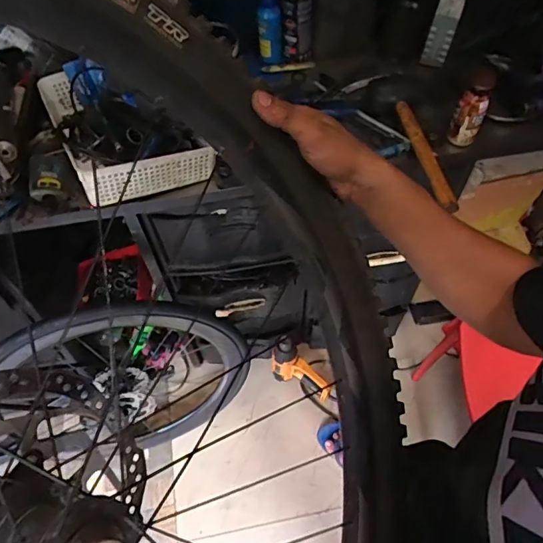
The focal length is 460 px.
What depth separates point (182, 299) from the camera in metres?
1.03

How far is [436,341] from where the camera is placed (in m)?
1.52

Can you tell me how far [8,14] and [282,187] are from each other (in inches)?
9.44

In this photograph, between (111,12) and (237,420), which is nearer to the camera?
(111,12)

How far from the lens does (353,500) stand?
447 millimetres

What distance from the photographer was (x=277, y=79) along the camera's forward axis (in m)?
1.00

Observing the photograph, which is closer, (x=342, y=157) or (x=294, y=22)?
(x=342, y=157)

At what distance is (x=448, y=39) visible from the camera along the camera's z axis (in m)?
0.97

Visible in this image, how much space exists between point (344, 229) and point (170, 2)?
0.848 feet

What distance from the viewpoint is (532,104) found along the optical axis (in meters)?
0.89

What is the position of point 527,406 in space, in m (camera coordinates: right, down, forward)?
(0.175, 0.092, 0.315)

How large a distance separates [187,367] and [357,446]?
3.622 ft

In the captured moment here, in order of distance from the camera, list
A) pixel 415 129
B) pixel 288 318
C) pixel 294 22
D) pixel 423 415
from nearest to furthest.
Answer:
pixel 415 129 < pixel 294 22 < pixel 288 318 < pixel 423 415

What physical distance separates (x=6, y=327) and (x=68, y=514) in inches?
38.20

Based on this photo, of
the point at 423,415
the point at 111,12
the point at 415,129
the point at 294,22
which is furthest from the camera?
the point at 423,415

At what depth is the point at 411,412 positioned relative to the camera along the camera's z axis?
56.67 inches

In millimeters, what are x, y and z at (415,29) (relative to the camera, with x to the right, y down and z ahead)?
(308, -517, 958)

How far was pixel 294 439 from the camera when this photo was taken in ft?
4.58

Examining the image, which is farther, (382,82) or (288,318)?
(288,318)

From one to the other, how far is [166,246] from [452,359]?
3.318 feet

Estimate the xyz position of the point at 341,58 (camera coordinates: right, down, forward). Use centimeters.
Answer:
(15.9, -48.1, 101.4)

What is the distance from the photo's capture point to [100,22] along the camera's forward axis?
304mm

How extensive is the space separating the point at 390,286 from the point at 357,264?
81.4cm
